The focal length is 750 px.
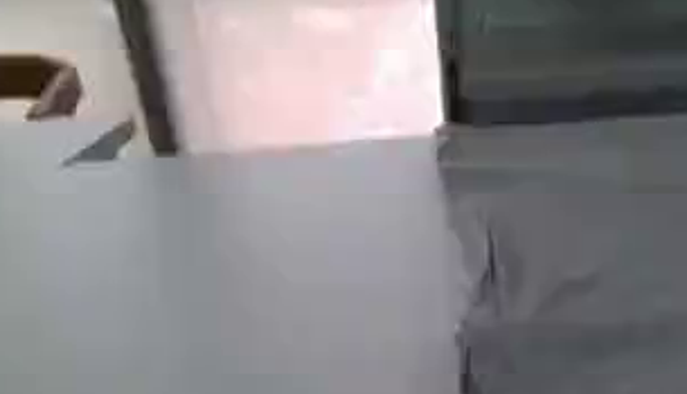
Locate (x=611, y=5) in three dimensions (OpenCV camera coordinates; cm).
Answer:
(53.0, -37.8, 145.2)

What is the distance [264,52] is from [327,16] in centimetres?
17.1

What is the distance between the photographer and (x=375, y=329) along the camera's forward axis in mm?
350

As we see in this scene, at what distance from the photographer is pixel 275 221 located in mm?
507

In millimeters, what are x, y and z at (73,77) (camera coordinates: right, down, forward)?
(-501, -219, 1563)

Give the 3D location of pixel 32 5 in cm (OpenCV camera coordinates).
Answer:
(-67.4, -41.4, 186.1)

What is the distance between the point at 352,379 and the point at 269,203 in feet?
0.804

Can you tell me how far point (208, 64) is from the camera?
1835 mm

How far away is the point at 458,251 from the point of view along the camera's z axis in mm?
422

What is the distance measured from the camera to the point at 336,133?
183.0cm

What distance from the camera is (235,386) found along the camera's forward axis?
1.067 feet

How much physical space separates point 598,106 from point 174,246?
117.6 centimetres

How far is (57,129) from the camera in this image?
83.9 centimetres

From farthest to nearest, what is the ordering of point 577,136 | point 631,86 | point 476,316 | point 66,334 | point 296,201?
point 631,86, point 577,136, point 296,201, point 66,334, point 476,316

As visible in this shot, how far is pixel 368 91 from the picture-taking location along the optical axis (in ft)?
5.848

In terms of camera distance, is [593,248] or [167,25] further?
[167,25]

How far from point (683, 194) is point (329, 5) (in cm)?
136.7

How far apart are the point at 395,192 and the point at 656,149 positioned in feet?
0.667

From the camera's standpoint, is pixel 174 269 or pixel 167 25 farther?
pixel 167 25

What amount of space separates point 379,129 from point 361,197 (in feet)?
4.213

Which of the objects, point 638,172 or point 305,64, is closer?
point 638,172

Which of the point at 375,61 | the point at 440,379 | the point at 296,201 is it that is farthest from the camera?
the point at 375,61

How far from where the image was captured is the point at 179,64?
6.063ft
